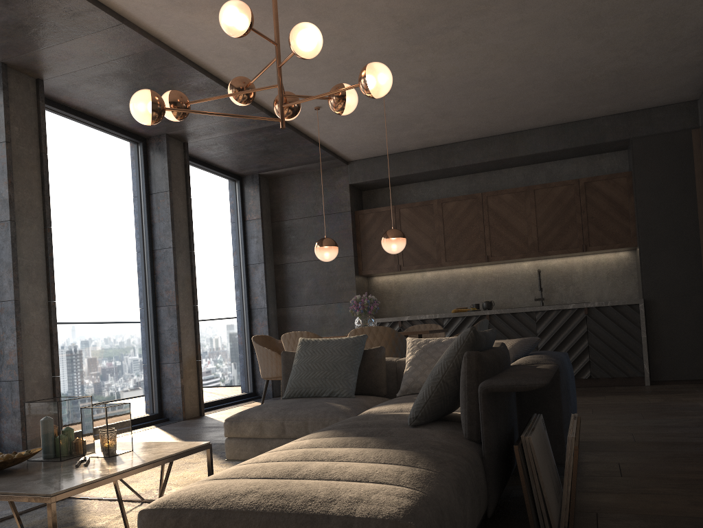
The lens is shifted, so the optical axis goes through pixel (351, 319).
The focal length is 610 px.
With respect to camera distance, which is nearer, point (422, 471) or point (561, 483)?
point (422, 471)

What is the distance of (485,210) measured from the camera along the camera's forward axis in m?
7.50

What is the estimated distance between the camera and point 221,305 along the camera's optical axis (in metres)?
7.63

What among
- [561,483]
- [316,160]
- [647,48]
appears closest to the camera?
[561,483]

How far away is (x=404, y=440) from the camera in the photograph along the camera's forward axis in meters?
2.24

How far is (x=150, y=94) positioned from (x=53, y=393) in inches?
107

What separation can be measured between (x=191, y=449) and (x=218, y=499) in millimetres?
1099

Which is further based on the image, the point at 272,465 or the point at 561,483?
the point at 561,483

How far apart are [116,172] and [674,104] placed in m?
5.97

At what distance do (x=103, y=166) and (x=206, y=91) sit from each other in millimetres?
1356

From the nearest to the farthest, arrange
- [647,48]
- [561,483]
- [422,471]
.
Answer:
[422,471]
[561,483]
[647,48]

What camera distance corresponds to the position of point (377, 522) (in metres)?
1.49

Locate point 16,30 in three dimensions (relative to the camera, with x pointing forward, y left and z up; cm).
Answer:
(415, 229, 198)

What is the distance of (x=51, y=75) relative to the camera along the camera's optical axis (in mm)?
4855

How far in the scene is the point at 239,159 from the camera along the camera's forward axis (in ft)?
24.5

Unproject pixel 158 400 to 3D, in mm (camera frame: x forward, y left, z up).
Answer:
(6339, 2021, -844)

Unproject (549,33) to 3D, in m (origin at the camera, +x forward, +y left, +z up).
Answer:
(4.81, -1.57, 2.27)

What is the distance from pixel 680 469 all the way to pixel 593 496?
2.22 ft

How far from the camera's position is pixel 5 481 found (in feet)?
7.49

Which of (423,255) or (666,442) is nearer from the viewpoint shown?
(666,442)

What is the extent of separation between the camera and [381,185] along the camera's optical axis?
26.9 ft

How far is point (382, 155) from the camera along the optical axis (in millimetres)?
7850

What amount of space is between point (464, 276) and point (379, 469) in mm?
6374
